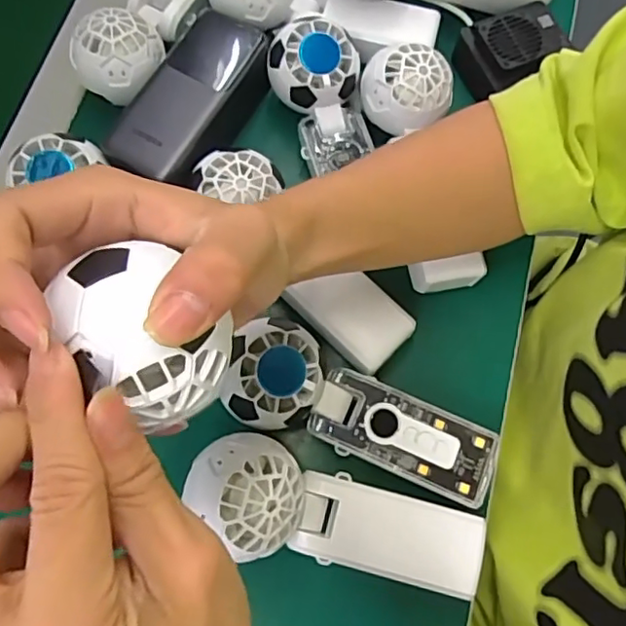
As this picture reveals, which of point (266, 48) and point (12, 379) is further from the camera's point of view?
point (266, 48)

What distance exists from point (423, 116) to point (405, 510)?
0.829 feet

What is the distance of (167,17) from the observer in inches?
16.72

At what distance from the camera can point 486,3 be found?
43.3 cm

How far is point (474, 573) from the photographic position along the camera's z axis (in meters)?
0.334

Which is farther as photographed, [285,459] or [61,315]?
[285,459]

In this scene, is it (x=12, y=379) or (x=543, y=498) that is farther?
(x=543, y=498)

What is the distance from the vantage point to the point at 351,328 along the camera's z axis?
371 mm

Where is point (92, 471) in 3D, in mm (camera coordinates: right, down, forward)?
(-57, 41, 160)

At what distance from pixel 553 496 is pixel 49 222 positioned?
1.084 ft

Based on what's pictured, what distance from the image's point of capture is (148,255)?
0.195 m

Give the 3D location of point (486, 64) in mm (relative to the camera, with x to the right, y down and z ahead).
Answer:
(122, -175, 405)

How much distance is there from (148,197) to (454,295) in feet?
0.815

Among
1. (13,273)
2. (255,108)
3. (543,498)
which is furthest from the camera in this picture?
(255,108)

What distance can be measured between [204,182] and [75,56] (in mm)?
138

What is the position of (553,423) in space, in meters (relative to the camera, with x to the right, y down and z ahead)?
(0.152, 0.069, 0.376)

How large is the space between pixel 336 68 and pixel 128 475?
0.309 meters

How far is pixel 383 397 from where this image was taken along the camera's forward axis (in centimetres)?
36.2

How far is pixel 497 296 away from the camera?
0.392 metres

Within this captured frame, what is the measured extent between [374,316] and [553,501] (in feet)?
0.522

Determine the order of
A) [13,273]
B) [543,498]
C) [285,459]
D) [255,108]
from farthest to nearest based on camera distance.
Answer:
[255,108], [543,498], [285,459], [13,273]

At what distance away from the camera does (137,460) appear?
0.173m

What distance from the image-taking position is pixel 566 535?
351 millimetres
